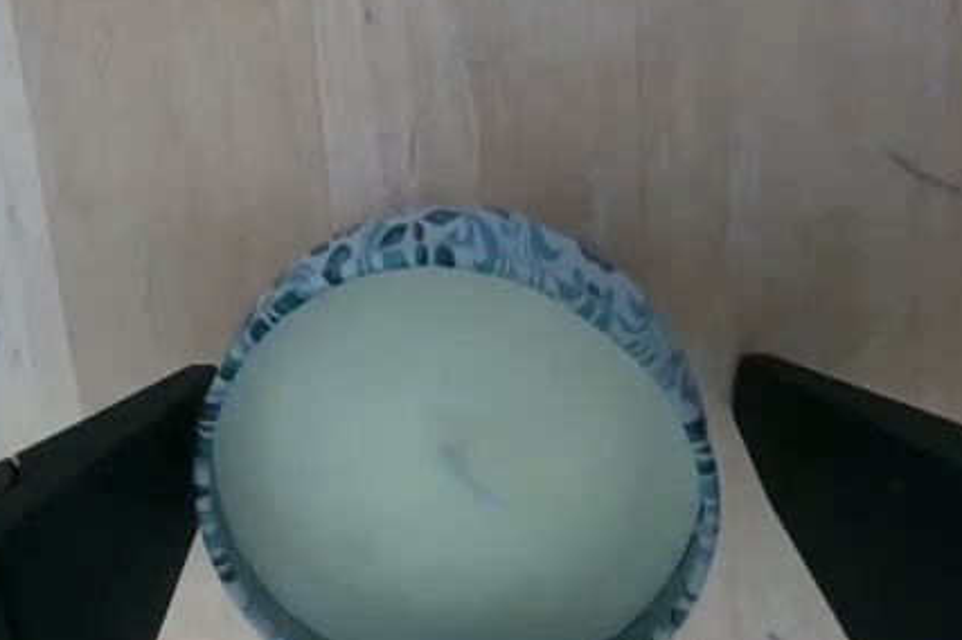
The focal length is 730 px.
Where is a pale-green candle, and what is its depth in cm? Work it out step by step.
Position in the image: (458, 490)
Edges: (215, 461), (695, 461)
Apparent span = 695 - 215 = 480 px
Real span ~ 5.7 cm
Distance from the camera = focal length * real span / apparent span = 730 * 5.7 / 480 = 8.7 cm
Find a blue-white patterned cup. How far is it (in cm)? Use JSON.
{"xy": [483, 240], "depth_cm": 7.7}
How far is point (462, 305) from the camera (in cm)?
8.2
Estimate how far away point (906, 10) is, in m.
0.097
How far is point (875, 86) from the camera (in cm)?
9.9
